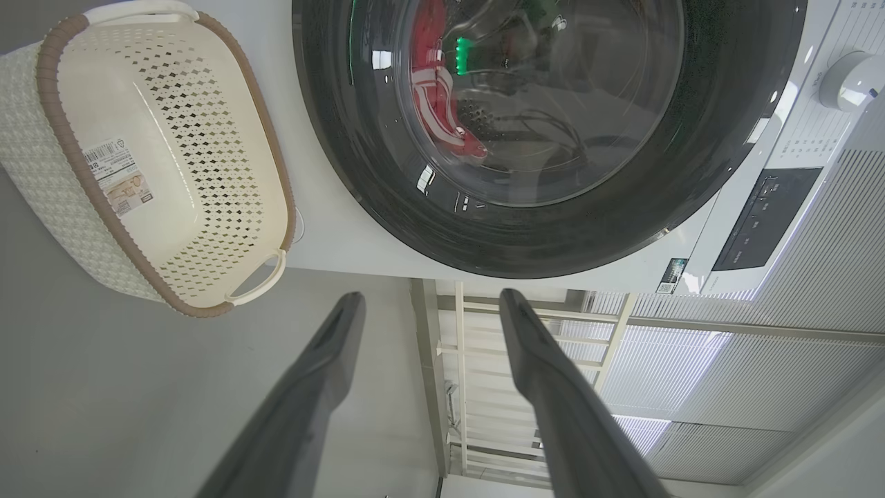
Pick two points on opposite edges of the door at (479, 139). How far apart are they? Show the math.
True span: about 45.8 cm
Opposite edges: (319, 139), (747, 139)
Span in the image = 747 - 319 = 428 px
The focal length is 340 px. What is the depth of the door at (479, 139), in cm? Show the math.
Distance from the camera = focal length * true span / span in the image = 340 * 45.8 / 428 = 36.4 cm
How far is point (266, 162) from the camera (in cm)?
46.3
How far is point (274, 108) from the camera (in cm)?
43.1
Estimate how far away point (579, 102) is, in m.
0.408
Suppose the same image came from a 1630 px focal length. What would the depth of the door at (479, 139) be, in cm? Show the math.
Distance from the camera = focal length * true span / span in the image = 1630 * 45.8 / 428 = 174.4 cm
